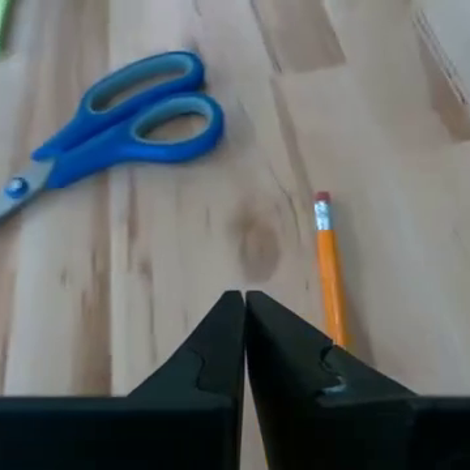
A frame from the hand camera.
- If this photo were flipped top-to-bottom, would the blue-handled scissors at (101, 141) appear to the left or right of the pencil at (328, 240)?
(A) right (B) left
- B
- Suppose a robot drags the pencil at (328, 240) a little to the right. Relative to the image, is that away from the centre or toward the centre?
(A) away from the centre (B) toward the centre
- A
- Reading the image from its top edge downward, does the pencil at (328, 240) come before the blue-handled scissors at (101, 141)?
(A) no (B) yes
- A
